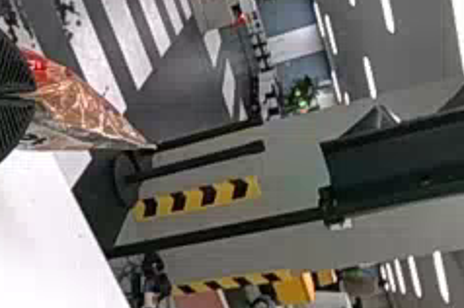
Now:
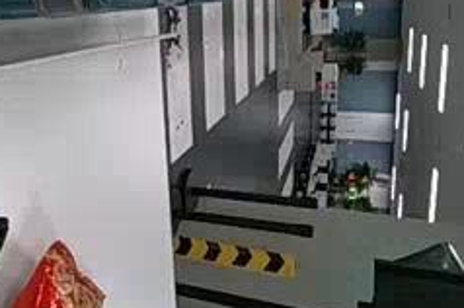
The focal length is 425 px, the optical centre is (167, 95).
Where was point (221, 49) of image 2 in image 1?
[125, 6]
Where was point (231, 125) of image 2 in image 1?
[162, 78]
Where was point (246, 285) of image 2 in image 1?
[219, 217]
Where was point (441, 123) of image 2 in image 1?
[357, 15]
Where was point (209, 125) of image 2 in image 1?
[138, 84]
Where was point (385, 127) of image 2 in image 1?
[313, 38]
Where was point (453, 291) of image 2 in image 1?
[395, 143]
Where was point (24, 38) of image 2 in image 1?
out of view
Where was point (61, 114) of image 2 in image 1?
out of view
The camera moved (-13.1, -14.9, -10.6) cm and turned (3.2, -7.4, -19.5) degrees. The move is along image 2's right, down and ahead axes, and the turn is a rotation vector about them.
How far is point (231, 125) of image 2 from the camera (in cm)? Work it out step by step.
Same point in image 1: (162, 78)
Lens distortion: small
Without the rotation = (162, 78) rotated by (-3.2, 7.4, 19.5) degrees = (218, 110)
Parallax in y = 110 - 125 = -15 px
Pixels from centre = 110 - 95 = 15 px
Depth = (focal length × move down - pixels from centre × move ahead) / parallax = (425 × (-14.9) - 15 × (-10.6)) / (-15) = (-6332.5 - (-159)) / (-15) = -6173.5 / (-15) = 411.6 cm
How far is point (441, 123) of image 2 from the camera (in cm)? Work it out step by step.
Same point in image 1: (357, 15)
Lens distortion: small
Without the rotation = (357, 15) rotated by (-3.2, 7.4, 19.5) degrees = (439, 116)
Parallax in y = 116 - 123 = -7 px, too small to triangulate
Depth ≈ 768.8 cm
